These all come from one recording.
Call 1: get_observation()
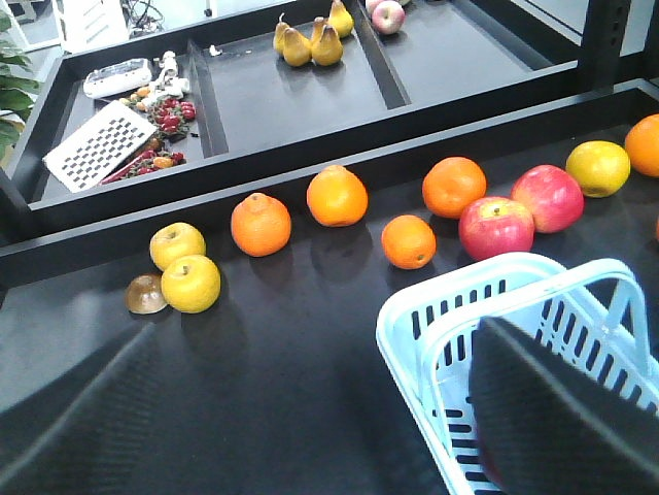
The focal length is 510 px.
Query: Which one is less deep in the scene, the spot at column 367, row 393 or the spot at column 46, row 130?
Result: The spot at column 367, row 393 is nearer.
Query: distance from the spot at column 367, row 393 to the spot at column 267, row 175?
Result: ~456 millimeters
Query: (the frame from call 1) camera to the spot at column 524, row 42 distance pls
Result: Estimated at 1141 millimeters.
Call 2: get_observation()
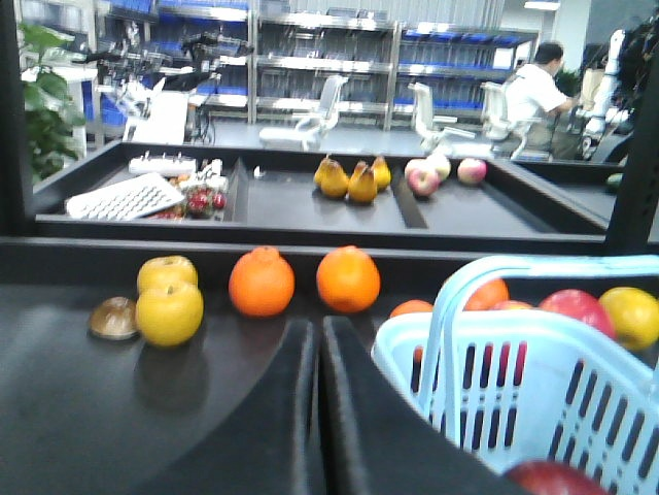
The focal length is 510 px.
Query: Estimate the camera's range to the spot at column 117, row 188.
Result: 1134 millimeters from the camera.
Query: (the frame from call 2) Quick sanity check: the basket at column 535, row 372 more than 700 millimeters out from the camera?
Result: no
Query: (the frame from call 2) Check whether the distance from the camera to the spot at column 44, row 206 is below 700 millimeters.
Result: no
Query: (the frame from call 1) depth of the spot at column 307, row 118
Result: I'd say 1071 millimeters.
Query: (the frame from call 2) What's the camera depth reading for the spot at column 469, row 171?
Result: 1496 millimeters, roughly.
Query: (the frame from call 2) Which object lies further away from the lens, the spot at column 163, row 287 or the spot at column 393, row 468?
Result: The spot at column 163, row 287 is farther.
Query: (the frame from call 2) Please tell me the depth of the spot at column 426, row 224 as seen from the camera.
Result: It's roughly 1065 millimeters from the lens.
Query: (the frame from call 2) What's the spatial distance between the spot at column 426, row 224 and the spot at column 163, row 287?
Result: Roughly 605 millimeters in a straight line.
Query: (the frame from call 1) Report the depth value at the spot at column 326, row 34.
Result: Somewhere near 1183 millimeters.
